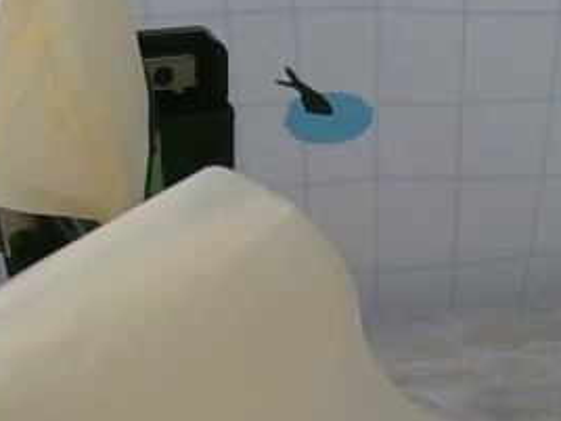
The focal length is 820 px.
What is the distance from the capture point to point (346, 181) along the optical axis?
83.0cm

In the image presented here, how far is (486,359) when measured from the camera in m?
0.74

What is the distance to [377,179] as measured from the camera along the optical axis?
83.3 centimetres

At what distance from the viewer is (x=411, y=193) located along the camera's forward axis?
843mm

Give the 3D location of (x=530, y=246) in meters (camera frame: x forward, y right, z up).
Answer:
(0.883, 0.275, -0.039)

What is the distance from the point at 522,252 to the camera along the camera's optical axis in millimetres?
885

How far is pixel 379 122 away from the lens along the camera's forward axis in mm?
810

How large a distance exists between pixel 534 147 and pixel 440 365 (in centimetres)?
25.7

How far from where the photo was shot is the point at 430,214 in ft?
2.80

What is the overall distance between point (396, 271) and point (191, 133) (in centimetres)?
63.9

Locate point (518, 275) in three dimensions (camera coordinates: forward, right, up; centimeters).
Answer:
(89.6, 26.5, -7.2)

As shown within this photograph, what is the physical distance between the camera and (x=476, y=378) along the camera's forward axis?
71.6 centimetres

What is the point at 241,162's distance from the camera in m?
0.81

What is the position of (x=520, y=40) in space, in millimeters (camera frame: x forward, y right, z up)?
(795, 230, 161)
